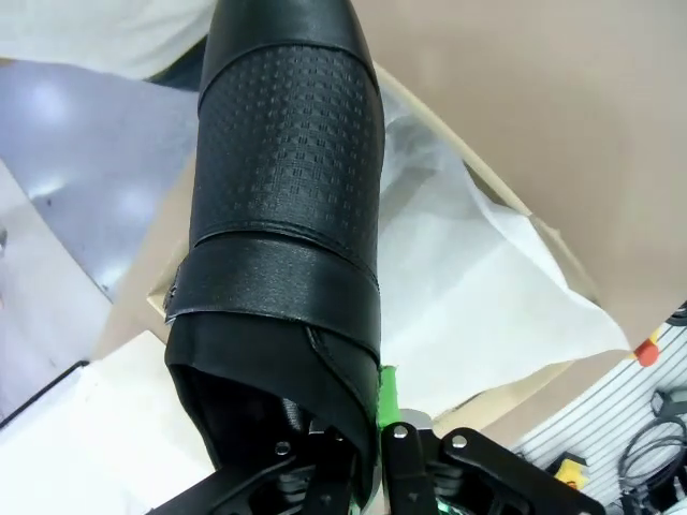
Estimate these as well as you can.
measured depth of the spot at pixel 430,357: 336 millimeters
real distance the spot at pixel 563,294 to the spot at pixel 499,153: 161 millimeters
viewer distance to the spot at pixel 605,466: 505 millimeters
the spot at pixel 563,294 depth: 270 millimeters
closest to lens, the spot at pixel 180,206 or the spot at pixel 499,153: The spot at pixel 499,153
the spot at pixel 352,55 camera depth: 110 millimeters
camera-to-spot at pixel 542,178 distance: 349 millimeters
